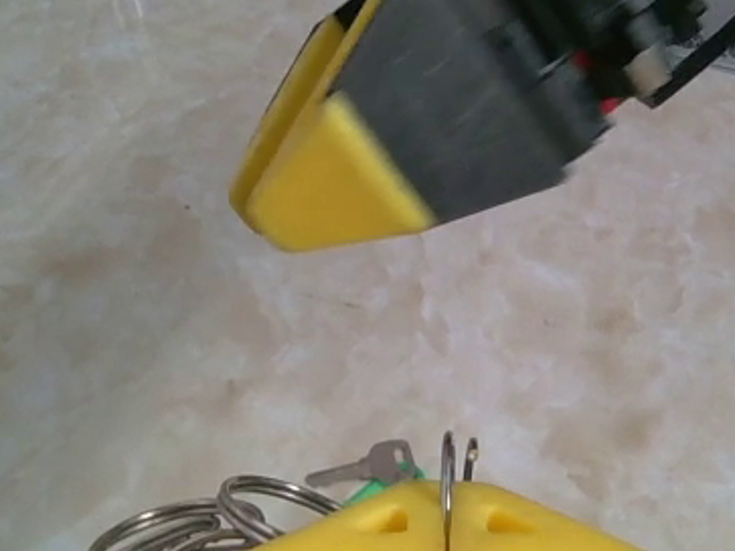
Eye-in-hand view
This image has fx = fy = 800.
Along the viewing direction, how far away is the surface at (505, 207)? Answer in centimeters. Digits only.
51.0
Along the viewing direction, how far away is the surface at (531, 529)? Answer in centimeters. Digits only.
7.9
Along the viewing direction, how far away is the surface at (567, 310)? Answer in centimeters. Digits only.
45.8
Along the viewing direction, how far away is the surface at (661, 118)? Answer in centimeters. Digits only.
56.5
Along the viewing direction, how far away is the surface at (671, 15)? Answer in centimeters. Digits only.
20.2
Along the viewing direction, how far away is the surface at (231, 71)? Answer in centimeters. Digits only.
59.8
